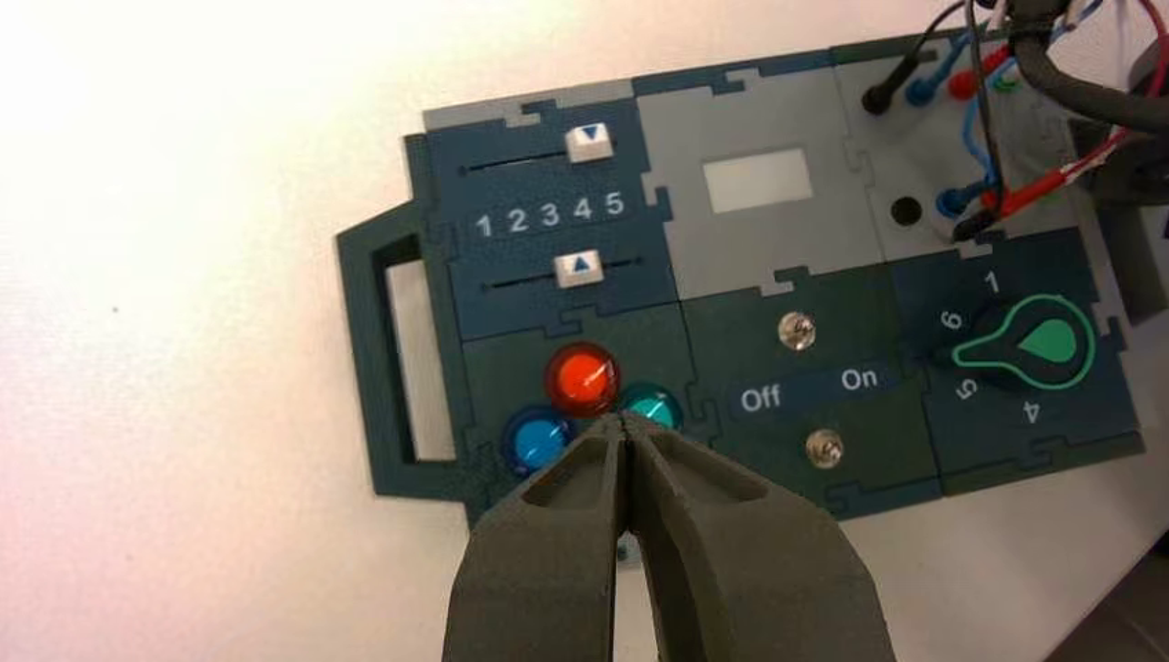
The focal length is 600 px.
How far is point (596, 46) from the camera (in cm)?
37.4
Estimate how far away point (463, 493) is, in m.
0.25
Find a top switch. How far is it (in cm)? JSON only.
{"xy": [586, 141], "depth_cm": 26.0}
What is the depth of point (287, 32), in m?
0.37
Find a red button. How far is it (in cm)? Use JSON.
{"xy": [582, 378], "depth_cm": 25.2}
